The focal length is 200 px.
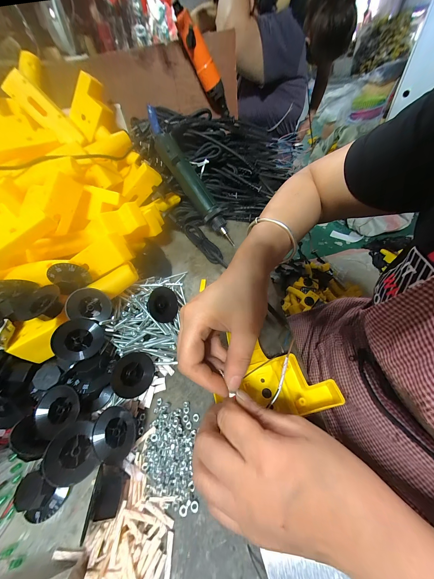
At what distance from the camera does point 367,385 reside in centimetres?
29.4

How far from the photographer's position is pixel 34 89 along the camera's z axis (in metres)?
0.340

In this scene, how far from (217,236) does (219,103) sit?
33.1 cm

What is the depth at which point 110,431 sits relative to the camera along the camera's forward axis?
0.719 ft

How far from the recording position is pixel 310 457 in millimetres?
125

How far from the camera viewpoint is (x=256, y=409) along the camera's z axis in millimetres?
166

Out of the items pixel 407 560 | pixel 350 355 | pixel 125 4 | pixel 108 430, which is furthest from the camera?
pixel 125 4

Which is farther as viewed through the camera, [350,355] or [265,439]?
[350,355]

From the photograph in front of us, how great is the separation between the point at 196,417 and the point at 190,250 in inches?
11.30

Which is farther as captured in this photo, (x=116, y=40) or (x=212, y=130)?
(x=116, y=40)

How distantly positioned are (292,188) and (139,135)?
39.3cm

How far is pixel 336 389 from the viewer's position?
0.690 ft

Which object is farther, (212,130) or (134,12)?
(134,12)

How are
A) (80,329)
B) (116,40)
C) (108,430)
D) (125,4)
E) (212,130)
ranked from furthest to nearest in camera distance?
(125,4)
(116,40)
(212,130)
(80,329)
(108,430)

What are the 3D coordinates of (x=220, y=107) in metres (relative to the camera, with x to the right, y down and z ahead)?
(0.009, -0.438, 0.476)

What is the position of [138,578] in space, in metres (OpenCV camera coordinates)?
(-0.061, 0.221, 0.162)

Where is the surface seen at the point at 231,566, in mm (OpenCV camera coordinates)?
(11, 214, 163)

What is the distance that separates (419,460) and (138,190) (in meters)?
0.596

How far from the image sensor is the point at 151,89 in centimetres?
45.6

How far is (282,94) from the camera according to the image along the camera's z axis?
0.776 meters

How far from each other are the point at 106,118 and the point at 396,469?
746 millimetres

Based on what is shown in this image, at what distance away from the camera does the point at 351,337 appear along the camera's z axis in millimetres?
343

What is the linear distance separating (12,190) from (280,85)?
0.983 meters
